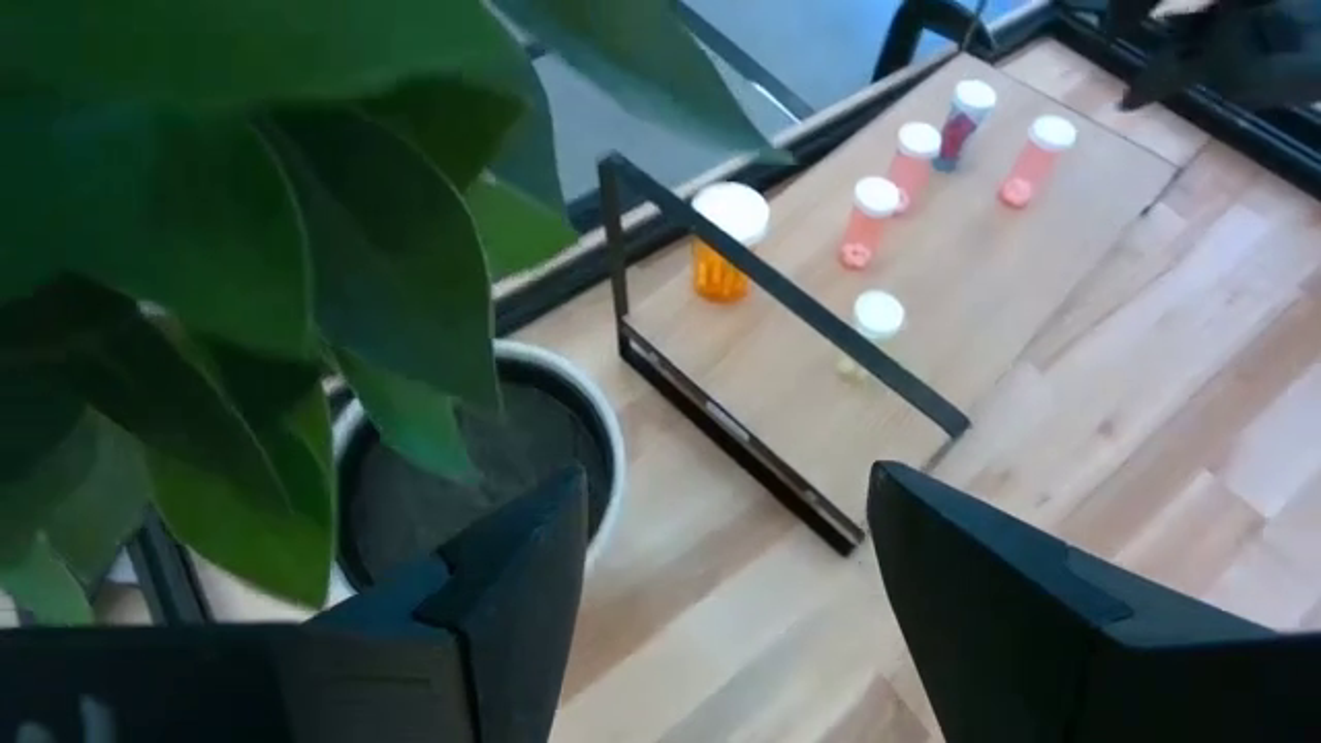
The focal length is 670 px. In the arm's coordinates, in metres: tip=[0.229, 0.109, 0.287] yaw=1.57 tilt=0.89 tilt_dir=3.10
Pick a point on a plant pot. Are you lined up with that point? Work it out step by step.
Plant pot: at (558, 430)
Spot straight below the gripper: (662, 693)
Offset right in the picture: about -0.054 m
Offset up in the picture: about 0.102 m
Picture right, in the arm's axes = (cos(yaw), sin(yaw)) = (cos(1.57), sin(1.57)) = (0.001, 1.000)
Picture up, in the arm's axes = (-sin(yaw), cos(yaw)) = (-1.000, 0.001)
Move = offset right * picture right + offset up * picture up = -0.054 * (0.001, 1.000) + 0.102 * (-1.000, 0.001) = (-0.102, -0.054) m
Target = tip + move = (0.229, 0.109) + (-0.102, -0.054) = (0.127, 0.055) m
Length of the move = sqrt((-0.102)^2 + (-0.054)^2) = 0.115 m
Lined up (within 0.02 m)? 0.115 >= 0.02, so no
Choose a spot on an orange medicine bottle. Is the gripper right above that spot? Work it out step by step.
Orange medicine bottle: at (731, 205)
Spot straight below the gripper: (662, 693)
Offset right in the picture: about 0.035 m
Offset up in the picture: about 0.248 m
Picture right, in the arm's axes = (cos(yaw), sin(yaw)) = (cos(1.57), sin(1.57)) = (0.001, 1.000)
Picture up, in the arm's axes = (-sin(yaw), cos(yaw)) = (-1.000, 0.001)
Move = offset right * picture right + offset up * picture up = 0.035 * (0.001, 1.000) + 0.248 * (-1.000, 0.001) = (-0.248, 0.035) m
Target = tip + move = (0.229, 0.109) + (-0.248, 0.035) = (-0.019, 0.144) m
Length of the move = sqrt((-0.248)^2 + 0.035^2) = 0.250 m
Lined up (within 0.02 m)? 0.250 >= 0.02, so no
